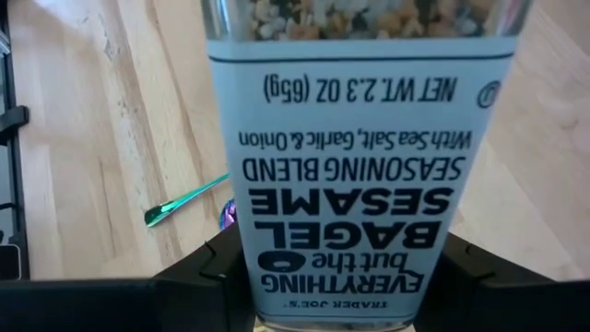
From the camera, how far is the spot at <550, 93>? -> 9.0 inches
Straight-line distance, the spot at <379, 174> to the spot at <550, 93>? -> 10.2 inches
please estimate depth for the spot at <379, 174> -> 2.1 inches
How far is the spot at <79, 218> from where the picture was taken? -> 12.7 inches
